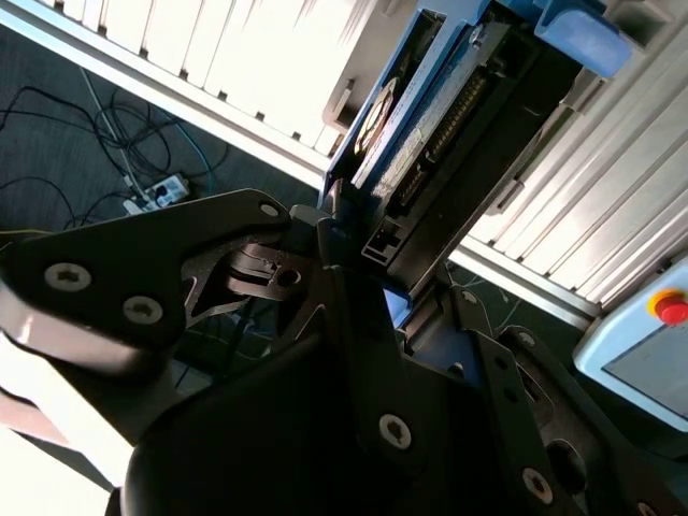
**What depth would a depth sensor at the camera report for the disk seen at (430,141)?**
Approx. 110mm

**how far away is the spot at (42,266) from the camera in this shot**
Approx. 67mm

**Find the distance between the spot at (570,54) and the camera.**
Approx. 93mm

